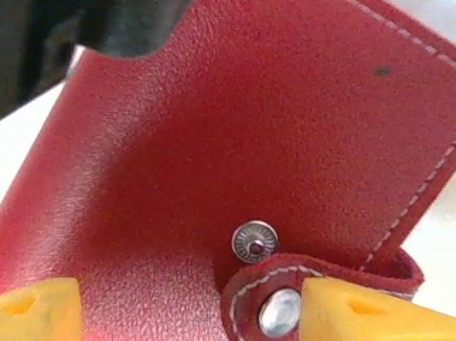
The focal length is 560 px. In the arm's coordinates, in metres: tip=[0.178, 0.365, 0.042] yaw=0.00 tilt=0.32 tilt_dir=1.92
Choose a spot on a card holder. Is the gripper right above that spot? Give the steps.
Card holder: pixel (300, 118)
Where the gripper would land: (199, 265)
Gap right in the picture ≈ 0.019 m
Gap up in the picture ≈ 0.029 m
Picture right, in the arm's axes = (cos(yaw), sin(yaw)) = (cos(0.00), sin(0.00)) = (1.000, 0.000)
Picture up, in the arm's axes = (-sin(yaw), cos(yaw)) = (0.000, 1.000)
Move = gap right * picture right + gap up * picture up = 0.019 * (1.000, 0.000) + 0.029 * (0.000, 1.000) = (0.019, 0.029) m
Goal = tip + move = (0.178, 0.365) + (0.019, 0.029) = (0.197, 0.394) m
Length of the move = sqrt(0.019^2 + 0.029^2) = 0.035 m
Lined up (within 0.02 m)? 0.035 >= 0.02, so no
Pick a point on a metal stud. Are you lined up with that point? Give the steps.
Metal stud: pixel (254, 241)
Where the gripper would land: (199, 265)
Gap right in the picture ≈ 0.011 m
Gap up in the picture ≈ 0.005 m
Picture right, in the arm's axes = (cos(yaw), sin(yaw)) = (cos(0.00), sin(0.00)) = (1.000, 0.000)
Picture up, in the arm's axes = (-sin(yaw), cos(yaw)) = (0.000, 1.000)
Move = gap right * picture right + gap up * picture up = 0.011 * (1.000, 0.000) + 0.005 * (0.000, 1.000) = (0.011, 0.005) m
Goal = tip + move = (0.178, 0.365) + (0.011, 0.005) = (0.189, 0.370) m
Length of the move = sqrt(0.011^2 + 0.005^2) = 0.012 m
Lined up (within 0.02 m)? 0.012 < 0.02, so yes
